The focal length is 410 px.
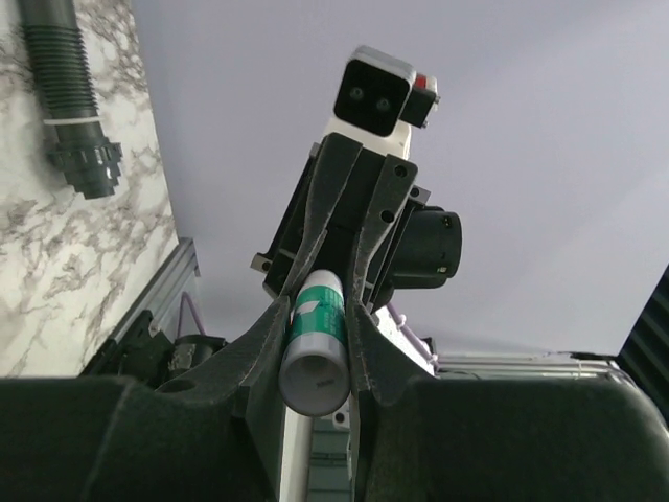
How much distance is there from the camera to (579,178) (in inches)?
27.94

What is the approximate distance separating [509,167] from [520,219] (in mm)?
105

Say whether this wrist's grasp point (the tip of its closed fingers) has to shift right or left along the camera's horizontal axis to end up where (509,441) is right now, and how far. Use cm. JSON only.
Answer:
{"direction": "right", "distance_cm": 1.9}

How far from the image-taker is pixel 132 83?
0.59 m

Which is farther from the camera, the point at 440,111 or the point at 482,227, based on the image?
the point at 482,227

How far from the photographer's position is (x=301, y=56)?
638mm

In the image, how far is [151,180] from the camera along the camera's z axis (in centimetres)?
65.6

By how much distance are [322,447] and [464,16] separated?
7.361ft

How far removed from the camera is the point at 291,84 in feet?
2.16

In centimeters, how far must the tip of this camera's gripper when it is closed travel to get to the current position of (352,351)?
5.4

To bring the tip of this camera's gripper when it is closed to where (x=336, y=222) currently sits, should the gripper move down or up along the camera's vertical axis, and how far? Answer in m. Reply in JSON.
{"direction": "up", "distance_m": 0.039}

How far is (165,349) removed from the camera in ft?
1.90

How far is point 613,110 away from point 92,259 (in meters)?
0.80

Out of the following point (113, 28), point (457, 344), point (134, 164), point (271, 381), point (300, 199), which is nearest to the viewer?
point (271, 381)

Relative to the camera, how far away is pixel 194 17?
0.61m

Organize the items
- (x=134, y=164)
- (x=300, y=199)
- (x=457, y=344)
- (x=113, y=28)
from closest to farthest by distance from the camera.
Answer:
(x=300, y=199)
(x=113, y=28)
(x=134, y=164)
(x=457, y=344)

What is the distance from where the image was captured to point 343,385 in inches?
4.34

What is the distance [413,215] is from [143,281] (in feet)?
1.62

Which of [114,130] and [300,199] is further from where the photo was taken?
[114,130]

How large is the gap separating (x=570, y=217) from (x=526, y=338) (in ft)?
0.98

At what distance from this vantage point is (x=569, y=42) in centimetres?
60.6

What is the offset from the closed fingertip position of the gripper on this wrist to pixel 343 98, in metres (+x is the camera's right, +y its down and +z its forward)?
(0.010, -0.118, 0.108)

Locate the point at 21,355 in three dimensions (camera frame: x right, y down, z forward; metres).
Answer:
(-0.311, 0.097, 0.397)

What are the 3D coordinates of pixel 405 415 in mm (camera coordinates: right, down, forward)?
(7, 16, 42)

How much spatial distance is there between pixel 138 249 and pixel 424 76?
0.53 metres

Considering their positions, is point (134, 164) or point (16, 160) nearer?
point (16, 160)

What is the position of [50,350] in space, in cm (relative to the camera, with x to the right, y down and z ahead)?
(-31.0, 10.2, 43.7)
